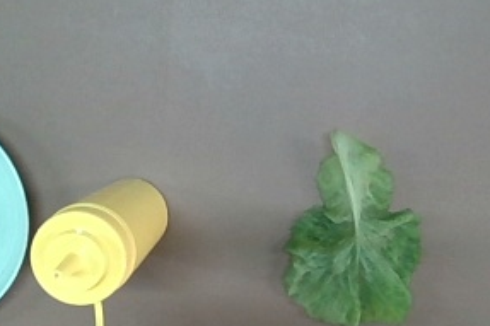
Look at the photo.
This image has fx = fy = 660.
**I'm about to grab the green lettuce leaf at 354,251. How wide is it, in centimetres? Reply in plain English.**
About 10.8 cm.

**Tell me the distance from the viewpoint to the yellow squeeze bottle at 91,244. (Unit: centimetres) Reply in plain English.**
The yellow squeeze bottle at 91,244 sits about 40.4 cm away.

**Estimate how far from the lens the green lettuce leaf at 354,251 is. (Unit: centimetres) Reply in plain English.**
Around 55.6 cm.

